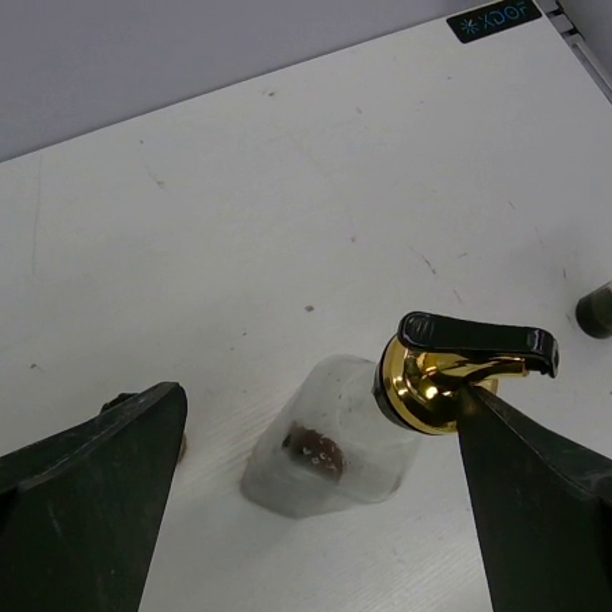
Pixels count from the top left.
Question: Is the gold pourer at (437, 388) further left than the gripper is?
Answer: no

Question: Please report the distance between the lens and the gold pourer at (437, 388).
Answer: 5.8 inches.

